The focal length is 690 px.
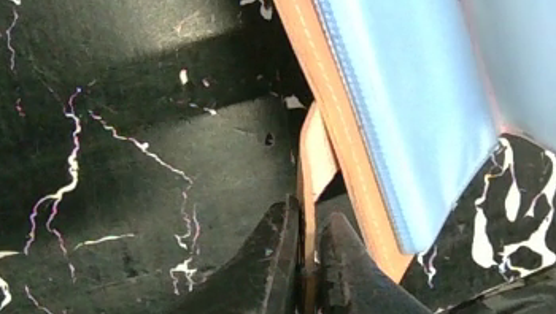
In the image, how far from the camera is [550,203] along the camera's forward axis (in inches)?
10.24

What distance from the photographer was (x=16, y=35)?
0.18 meters

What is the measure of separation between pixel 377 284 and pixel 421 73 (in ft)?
0.31

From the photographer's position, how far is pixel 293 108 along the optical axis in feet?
0.69

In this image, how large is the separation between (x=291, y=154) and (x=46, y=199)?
72mm

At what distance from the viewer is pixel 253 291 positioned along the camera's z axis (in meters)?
0.10

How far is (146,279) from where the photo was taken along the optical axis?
0.21 meters

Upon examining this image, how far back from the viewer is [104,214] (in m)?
0.20

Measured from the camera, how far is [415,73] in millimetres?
182

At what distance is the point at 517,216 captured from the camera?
256 millimetres

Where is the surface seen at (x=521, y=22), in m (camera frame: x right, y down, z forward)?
(0.067, -0.037, 0.184)

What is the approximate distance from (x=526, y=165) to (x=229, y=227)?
0.374 feet

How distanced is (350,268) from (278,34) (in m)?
0.11

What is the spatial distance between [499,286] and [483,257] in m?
0.02

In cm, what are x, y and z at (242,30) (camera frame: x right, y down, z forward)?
(-1.0, -3.6, 19.6)

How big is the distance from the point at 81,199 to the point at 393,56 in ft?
0.31

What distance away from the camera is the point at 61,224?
0.20m

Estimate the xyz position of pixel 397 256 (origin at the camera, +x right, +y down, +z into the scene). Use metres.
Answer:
(0.033, 0.027, 0.189)
